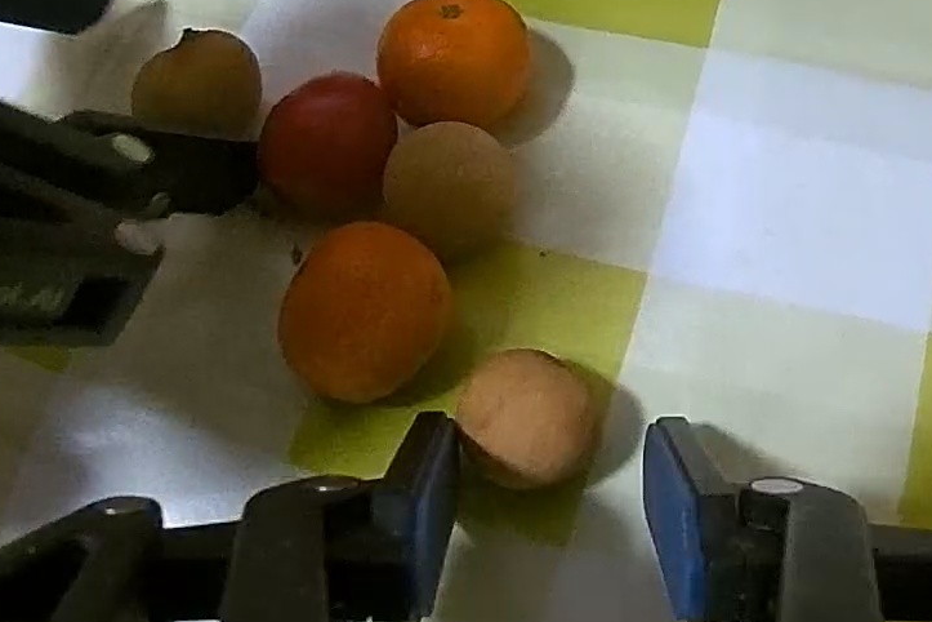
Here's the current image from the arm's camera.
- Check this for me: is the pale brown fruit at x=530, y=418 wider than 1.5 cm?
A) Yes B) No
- A) Yes
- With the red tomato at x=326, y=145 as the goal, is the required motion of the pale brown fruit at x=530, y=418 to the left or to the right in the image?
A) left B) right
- A) left
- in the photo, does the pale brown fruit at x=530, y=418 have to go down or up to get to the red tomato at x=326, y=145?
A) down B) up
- B) up
